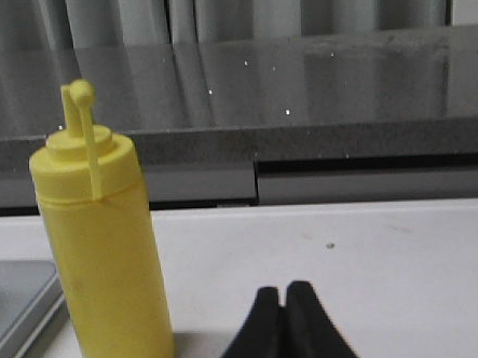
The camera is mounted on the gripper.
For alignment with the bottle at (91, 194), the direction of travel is left.
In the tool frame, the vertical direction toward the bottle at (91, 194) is down.
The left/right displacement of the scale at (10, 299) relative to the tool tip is 21 cm to the left.
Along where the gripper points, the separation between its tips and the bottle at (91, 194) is 18 cm.
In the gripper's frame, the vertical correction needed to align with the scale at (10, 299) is 16 cm down.
